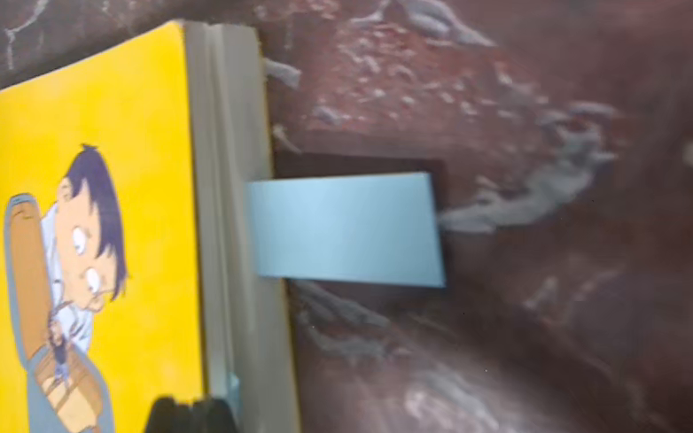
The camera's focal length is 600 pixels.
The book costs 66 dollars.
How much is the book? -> 66 dollars
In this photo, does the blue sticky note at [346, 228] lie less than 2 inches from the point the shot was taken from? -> no
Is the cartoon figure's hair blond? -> No, it's dark purple.
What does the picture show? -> A thick yellow book with a cartoon figure on its cover lies on a reddish-brown marbled surface, with a light blue paper tab sticking out of its pages.
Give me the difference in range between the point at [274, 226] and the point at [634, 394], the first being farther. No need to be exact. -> 1 inch
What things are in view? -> A book, a light blue paper tab, a marbled surface and a dark gripper tip
